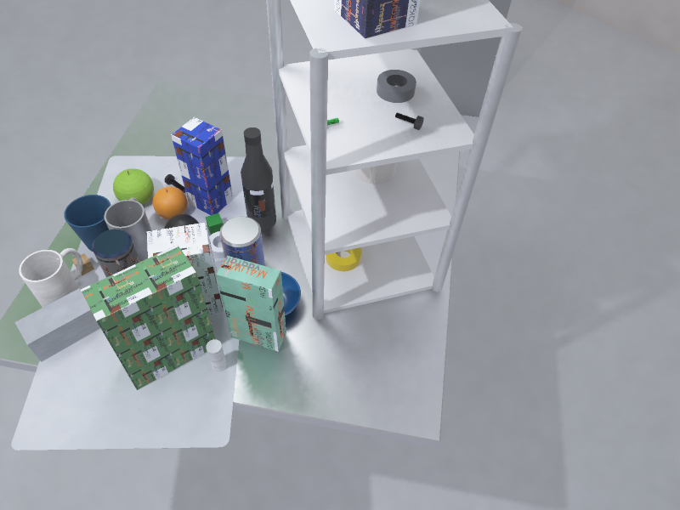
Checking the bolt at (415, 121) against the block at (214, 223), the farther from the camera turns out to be the block.
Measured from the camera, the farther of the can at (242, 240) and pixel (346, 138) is the can at (242, 240).
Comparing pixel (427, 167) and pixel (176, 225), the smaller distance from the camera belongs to pixel (176, 225).
